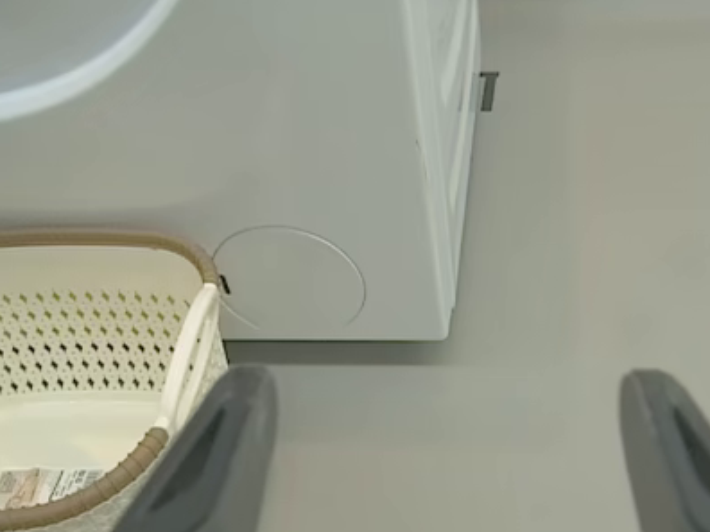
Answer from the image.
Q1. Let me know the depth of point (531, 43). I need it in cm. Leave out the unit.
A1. 95

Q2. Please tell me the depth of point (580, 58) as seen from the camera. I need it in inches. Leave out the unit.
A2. 36

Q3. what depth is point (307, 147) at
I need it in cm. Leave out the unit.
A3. 51

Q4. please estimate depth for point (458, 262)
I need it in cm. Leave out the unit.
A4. 65

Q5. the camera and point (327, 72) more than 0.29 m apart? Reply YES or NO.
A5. YES

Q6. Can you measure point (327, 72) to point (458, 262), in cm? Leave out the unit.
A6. 22

